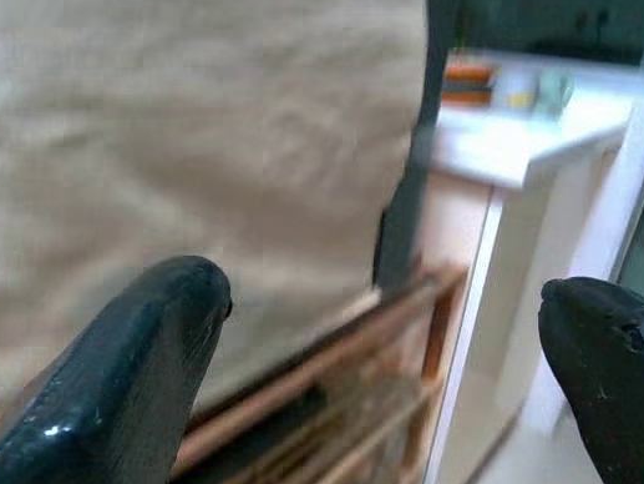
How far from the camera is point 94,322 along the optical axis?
7.2 centimetres

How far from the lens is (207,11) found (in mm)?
264

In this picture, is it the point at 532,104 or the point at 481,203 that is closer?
the point at 481,203

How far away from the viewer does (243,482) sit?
527 millimetres

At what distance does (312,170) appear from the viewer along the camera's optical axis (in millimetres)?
361

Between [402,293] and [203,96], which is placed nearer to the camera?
[203,96]

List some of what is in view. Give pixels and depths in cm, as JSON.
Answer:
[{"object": "cloth", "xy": [193, 122], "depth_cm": 28.0}]

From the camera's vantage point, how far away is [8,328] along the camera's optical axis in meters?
0.250

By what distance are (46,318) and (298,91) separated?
195 millimetres

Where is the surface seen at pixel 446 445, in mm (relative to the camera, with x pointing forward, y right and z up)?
(809, 201, -330)

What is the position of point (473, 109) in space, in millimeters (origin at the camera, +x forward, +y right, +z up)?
(894, 271, 237)

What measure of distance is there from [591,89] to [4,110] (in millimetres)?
1052

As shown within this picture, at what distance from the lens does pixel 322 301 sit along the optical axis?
0.433m

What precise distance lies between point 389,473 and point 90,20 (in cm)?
77.9

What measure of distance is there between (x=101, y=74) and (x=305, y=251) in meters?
0.199

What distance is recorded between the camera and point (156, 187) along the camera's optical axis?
10.95 inches

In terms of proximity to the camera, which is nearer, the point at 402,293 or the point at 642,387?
the point at 642,387

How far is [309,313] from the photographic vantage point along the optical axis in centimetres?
42.3
